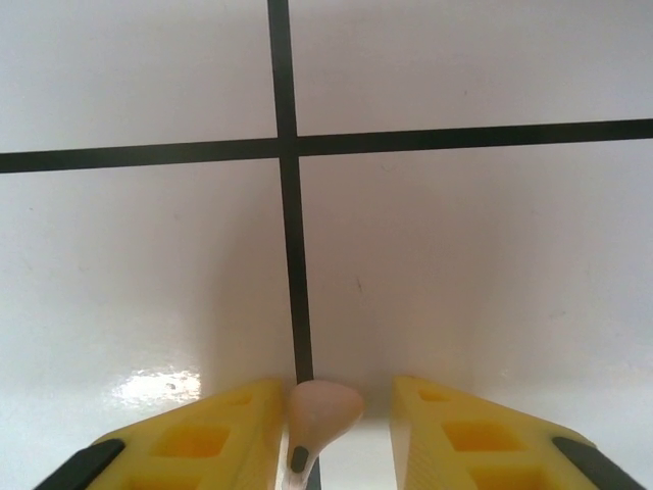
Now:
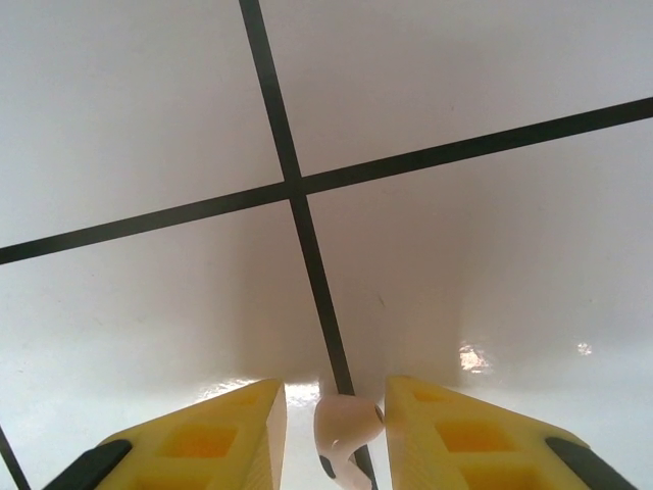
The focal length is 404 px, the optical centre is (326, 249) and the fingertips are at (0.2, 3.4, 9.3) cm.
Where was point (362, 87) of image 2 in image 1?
[380, 50]
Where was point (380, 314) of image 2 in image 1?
[356, 299]
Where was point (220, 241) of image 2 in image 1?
[194, 193]
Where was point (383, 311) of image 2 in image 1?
[359, 296]
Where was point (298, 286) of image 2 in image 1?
[273, 257]
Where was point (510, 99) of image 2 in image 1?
[521, 95]
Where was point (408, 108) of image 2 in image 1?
[423, 83]
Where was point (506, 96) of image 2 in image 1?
[520, 91]
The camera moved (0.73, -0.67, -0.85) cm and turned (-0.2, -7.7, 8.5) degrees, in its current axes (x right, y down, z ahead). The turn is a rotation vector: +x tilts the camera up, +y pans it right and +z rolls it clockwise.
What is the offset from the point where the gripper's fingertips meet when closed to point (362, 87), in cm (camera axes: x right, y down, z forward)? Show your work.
Same point in image 1: (380, 50)
Lens distortion: small
With the camera's turn undone = (380, 50) rotated by (0.2, 7.7, -8.5) degrees = (405, 34)
Disparity in y = 34 - 87 = -53 px
Pixels from centre = 34 - 249 = -215 px
Depth = (focal length · move down - pixels from centre · move ahead) / disparity = (404 · (-0.67) - (-215) · (-0.85)) / (-53) = (-270.68 - 182.75) / (-53) = -453.43 / (-53) = 8.6 cm
Right of the camera = (x - centre x) · depth / focal length = (362 - 326) · 8.6 / 404 = 0.8 cm
Down from the camera = (y - centre y) · depth / focal length = (87 - 249) · 8.6 / 404 = -3.4 cm
From the fingertips = (right, down, depth) - fingertips = (0.8, -3.4, 8.6) - (0.2, 3.4, 9.3) = (0.6, -6.8, -0.7) cm
Would the fingertips close on that exact spot? no
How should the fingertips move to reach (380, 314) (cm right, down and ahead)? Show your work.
Same point in image 1: (356, 299)
Lens distortion: small
With the camera's turn undone = (356, 299) rotated by (0.2, 7.7, -8.5) degrees = (418, 289)
Disparity in x = 418 - 380 = 38 px
Pixels from centre = 418 - 326 = 92 px
Depth = (focal length · move right - pixels from centre · move ahead) / disparity = (404 · 0.73 - 92 · (-0.85)) / 38 = (294.92 - (-78.2)) / 38 = 373.12 / 38 = 9.8 cm
Right of the camera = (x - centre x) · depth / focal length = (380 - 326) · 9.8 / 404 = 1.3 cm
Down from the camera = (y - centre y) · depth / focal length = (314 - 249) · 9.8 / 404 = 1.6 cm
From the fingertips = (right, down, depth) - fingertips = (1.3, 1.6, 9.8) - (0.2, 3.4, 9.3) = (1.1, -1.8, 0.5) cm
Would the fingertips close on that exact spot? maybe
